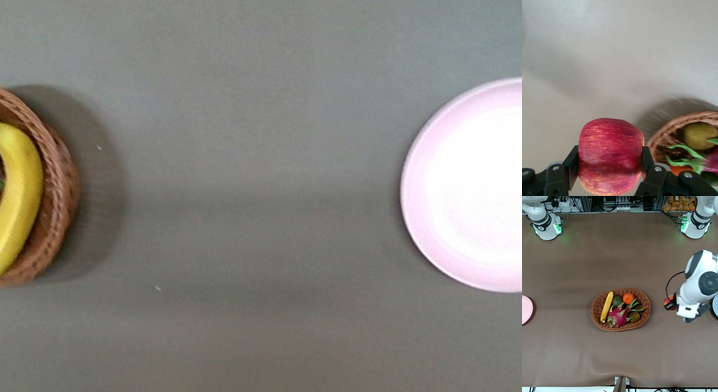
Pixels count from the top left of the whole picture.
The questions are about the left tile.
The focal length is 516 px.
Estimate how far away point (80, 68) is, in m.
0.603
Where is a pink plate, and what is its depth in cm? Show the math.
Pixel: (520, 184)
Edges: (520, 79), (520, 291)
Size in the image = 291 − 79 = 212 px
Physical size ≈ 19.6 cm
Distance from the camera = focal length × physical size / size in the image = 516 × 19.6 / 212 = 47.7 cm
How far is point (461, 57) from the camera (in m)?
0.480
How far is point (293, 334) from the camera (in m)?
0.603
